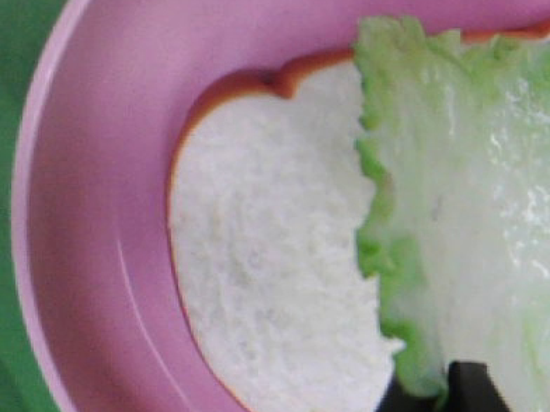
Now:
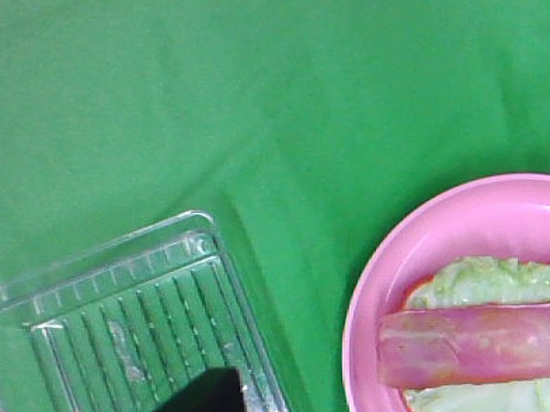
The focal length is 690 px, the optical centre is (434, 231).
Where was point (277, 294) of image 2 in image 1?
out of view
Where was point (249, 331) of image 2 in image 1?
out of view
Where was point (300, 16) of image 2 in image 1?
out of view
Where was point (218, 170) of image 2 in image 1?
out of view
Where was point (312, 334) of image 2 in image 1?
out of view
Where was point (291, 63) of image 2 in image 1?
out of view
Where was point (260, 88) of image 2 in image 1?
out of view
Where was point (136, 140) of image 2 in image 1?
out of view
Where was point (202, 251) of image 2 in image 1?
out of view
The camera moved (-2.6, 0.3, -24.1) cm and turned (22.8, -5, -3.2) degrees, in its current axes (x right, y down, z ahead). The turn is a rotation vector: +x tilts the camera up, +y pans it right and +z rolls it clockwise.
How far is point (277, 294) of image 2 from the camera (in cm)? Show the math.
In image 1: out of view, so can't triangulate
Depth ~ 41.7 cm
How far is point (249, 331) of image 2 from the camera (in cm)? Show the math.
In image 1: out of view, so can't triangulate
Depth ~ 41.2 cm
